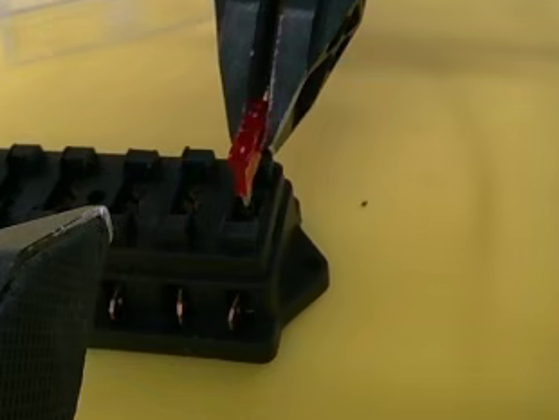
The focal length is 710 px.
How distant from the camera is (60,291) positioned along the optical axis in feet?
0.277

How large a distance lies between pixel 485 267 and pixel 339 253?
3.8 centimetres

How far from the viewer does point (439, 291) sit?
0.181 m

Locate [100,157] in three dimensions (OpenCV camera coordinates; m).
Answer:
(-0.047, -0.014, 0.183)

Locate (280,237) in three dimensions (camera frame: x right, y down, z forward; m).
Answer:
(0.000, 0.006, 0.168)

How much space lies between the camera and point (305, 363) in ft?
0.548

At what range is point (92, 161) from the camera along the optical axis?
18.0 cm

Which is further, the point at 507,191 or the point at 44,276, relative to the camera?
the point at 507,191

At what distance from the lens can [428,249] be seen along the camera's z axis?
19.2cm

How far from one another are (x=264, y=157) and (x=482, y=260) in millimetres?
68

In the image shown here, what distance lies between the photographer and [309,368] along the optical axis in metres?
0.166

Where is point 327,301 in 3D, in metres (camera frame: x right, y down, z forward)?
(0.012, 0.023, 0.180)

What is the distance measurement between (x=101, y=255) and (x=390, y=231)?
11.1cm

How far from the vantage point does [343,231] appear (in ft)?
0.651

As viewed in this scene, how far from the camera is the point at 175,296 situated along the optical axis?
163 millimetres

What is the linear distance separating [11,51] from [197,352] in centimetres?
17.0

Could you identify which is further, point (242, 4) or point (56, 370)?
point (242, 4)

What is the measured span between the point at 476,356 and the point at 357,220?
5.3cm

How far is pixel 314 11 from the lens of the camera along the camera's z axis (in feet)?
0.496

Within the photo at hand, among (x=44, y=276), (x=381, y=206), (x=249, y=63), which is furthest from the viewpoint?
(x=381, y=206)

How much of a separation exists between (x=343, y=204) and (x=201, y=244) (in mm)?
59

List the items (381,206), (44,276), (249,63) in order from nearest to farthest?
(44,276) < (249,63) < (381,206)

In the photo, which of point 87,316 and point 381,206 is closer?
point 87,316
